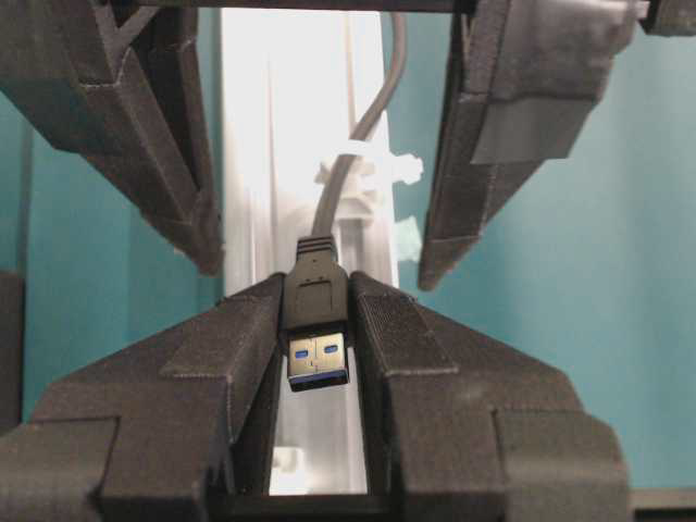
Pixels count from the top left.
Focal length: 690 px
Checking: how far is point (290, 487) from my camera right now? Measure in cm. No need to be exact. Approximately 21 cm
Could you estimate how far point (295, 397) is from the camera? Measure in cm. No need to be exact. Approximately 24 cm
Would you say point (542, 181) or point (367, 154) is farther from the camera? Point (542, 181)
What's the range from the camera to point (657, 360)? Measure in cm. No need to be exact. Approximately 25 cm
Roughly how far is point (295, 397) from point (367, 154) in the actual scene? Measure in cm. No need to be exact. Approximately 8 cm
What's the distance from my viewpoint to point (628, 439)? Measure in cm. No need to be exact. Approximately 24 cm
